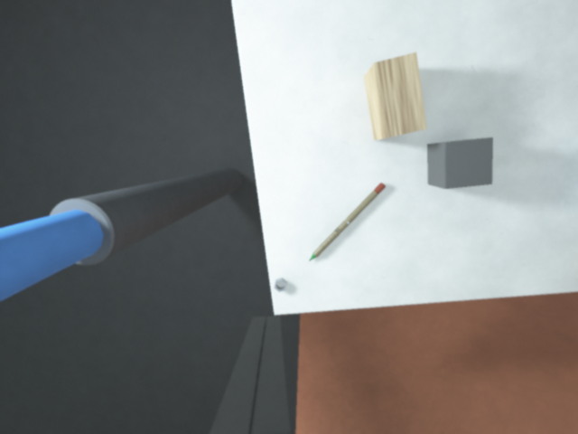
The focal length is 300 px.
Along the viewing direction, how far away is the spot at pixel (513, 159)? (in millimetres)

365

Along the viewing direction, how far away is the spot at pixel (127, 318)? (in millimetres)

1337

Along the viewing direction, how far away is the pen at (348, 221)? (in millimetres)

383

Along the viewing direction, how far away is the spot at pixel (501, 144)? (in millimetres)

362

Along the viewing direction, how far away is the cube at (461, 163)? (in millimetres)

322

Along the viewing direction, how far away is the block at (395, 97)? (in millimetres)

304

